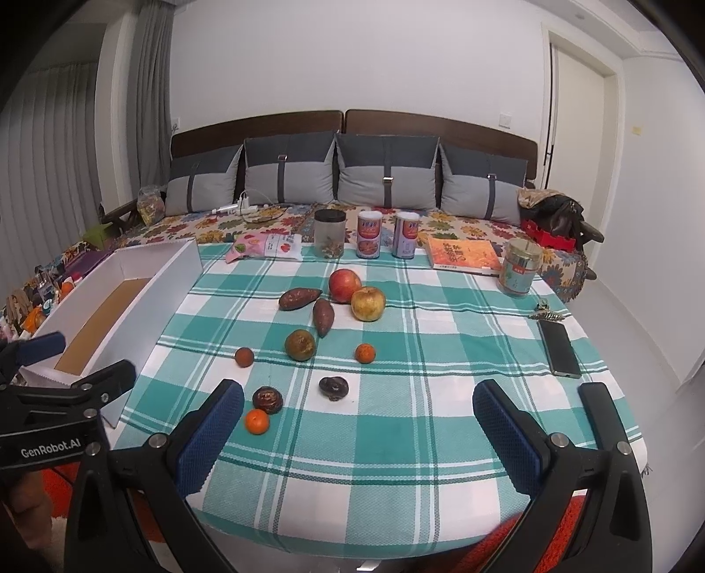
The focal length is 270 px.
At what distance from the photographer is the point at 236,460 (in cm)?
27.1

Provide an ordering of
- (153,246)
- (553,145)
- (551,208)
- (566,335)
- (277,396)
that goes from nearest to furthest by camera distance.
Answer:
(277,396), (566,335), (153,246), (551,208), (553,145)

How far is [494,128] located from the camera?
4.293 feet

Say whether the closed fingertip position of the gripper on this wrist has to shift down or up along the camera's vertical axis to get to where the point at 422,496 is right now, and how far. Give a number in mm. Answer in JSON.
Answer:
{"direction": "down", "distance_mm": 184}

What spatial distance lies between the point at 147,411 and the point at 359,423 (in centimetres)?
32.9

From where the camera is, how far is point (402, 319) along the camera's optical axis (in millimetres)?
514

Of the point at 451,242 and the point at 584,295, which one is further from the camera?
the point at 584,295

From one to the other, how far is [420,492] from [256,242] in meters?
0.688

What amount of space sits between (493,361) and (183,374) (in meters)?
0.530

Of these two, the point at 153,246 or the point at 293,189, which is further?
the point at 293,189

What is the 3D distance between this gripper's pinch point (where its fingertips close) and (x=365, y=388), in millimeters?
267

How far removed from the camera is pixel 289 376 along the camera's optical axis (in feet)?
1.288

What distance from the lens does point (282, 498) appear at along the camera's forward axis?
239 mm

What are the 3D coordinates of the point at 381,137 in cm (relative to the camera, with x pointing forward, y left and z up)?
(130.8, -14.3, 92.8)

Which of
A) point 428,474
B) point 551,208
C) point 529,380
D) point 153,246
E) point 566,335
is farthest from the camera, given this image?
point 551,208

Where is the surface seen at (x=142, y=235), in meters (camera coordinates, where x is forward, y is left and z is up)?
(1.163, 1.225, 0.390)

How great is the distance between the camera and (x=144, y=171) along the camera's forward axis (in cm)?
131.9

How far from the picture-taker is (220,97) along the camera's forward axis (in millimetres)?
1293

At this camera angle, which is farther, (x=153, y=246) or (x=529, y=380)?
(x=153, y=246)

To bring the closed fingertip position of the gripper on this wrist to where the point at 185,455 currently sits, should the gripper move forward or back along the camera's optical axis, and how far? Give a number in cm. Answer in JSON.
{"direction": "back", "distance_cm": 6.9}

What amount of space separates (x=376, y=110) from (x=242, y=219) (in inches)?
39.21

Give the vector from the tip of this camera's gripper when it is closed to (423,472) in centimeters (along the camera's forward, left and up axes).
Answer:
(14.3, -8.0, -16.5)

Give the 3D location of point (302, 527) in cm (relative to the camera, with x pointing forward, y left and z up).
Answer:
(21.2, 5.8, -24.0)

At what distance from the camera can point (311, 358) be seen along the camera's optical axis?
1.402 ft

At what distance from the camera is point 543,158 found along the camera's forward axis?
4.753ft

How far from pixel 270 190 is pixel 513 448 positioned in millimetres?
1586

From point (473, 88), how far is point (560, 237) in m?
1.104
